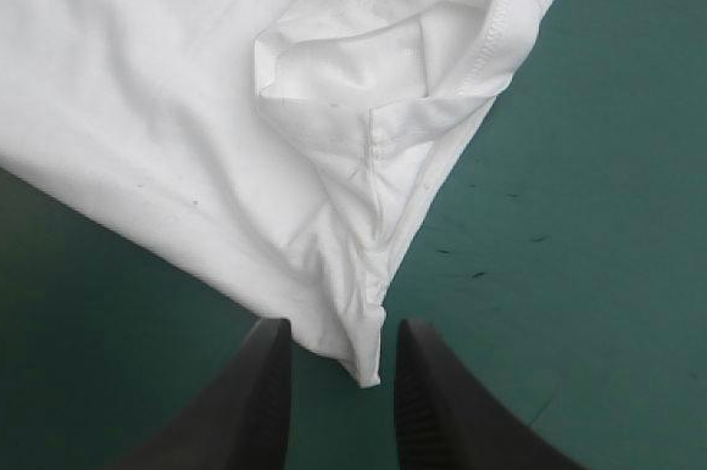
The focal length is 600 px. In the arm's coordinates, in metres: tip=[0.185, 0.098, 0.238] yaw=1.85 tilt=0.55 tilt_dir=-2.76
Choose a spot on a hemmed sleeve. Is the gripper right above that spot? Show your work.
Hemmed sleeve: at (435, 111)
Spot straight below the gripper: (356, 339)
Offset right in the image ≈ 0.034 m
Offset up in the image ≈ 0.101 m
Image right, in the arm's axes = (cos(yaw), sin(yaw)) = (cos(1.85), sin(1.85)) = (-0.276, 0.961)
Image up, in the arm's axes = (-sin(yaw), cos(yaw)) = (-0.961, -0.276)
Move = offset right × image right + offset up × image up = 0.034 × (-0.276, 0.961) + 0.101 × (-0.961, -0.276) = (-0.106, 0.005) m
New position = tip + move = (0.185, 0.098) + (-0.106, 0.005) = (0.079, 0.103) m
Distance to move = √((-0.106)² + 0.005²) = 0.106 m
Lined up (within 0.02 m)? 0.106 ≥ 0.02, so no
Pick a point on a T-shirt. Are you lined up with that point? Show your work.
T-shirt: at (131, 87)
Spot straight below the gripper: (356, 339)
Offset right in the image ≈ -0.113 m
Offset up in the image ≈ 0.118 m
Image right, in the arm's axes = (cos(yaw), sin(yaw)) = (cos(1.85), sin(1.85)) = (-0.276, 0.961)
Image up, in the arm's axes = (-sin(yaw), cos(yaw)) = (-0.961, -0.276)
Move = offset right × image right + offset up × image up = -0.113 × (-0.276, 0.961) + 0.118 × (-0.961, -0.276) = (-0.082, -0.141) m
New position = tip + move = (0.185, 0.098) + (-0.082, -0.141) = (0.103, -0.043) m
Distance to move = √((-0.082)² + (-0.141)²) = 0.163 m
Lined up (within 0.02 m)? 0.163 ≥ 0.02, so no
